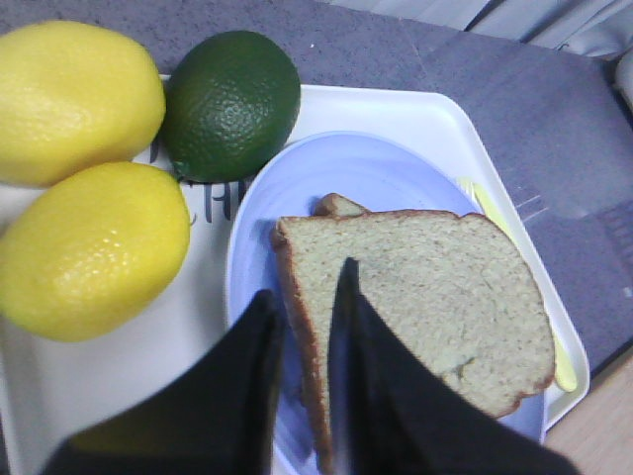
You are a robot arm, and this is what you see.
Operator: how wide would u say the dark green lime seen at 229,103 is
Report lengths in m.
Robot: 0.067
